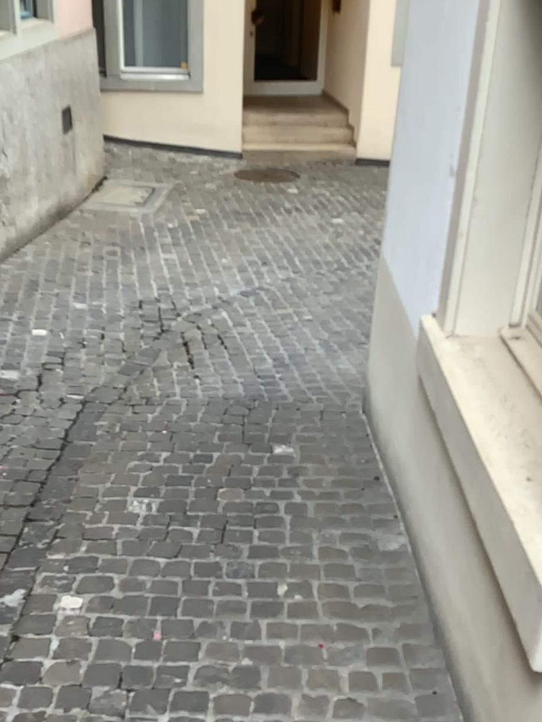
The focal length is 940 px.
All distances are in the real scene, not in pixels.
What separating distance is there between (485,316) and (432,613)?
844 mm

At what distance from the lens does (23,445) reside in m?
3.75

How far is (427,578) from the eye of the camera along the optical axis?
2.67m

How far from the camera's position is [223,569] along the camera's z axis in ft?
9.54

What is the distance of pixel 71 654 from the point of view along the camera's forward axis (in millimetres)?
2483

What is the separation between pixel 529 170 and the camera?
2465 mm

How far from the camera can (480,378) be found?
2.39 metres

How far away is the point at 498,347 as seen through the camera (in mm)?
2527

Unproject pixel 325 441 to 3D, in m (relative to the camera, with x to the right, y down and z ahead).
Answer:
(0.22, 0.33, 3.84)

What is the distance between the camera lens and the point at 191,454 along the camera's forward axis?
3.71m

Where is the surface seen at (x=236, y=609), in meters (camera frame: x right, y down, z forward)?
(-0.10, 0.72, 2.70)

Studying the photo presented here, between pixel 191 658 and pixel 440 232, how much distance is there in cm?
139

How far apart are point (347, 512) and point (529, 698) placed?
1499 millimetres

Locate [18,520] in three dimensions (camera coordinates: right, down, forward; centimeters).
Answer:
(-86, 55, 316)

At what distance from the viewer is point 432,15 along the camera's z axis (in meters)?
2.87
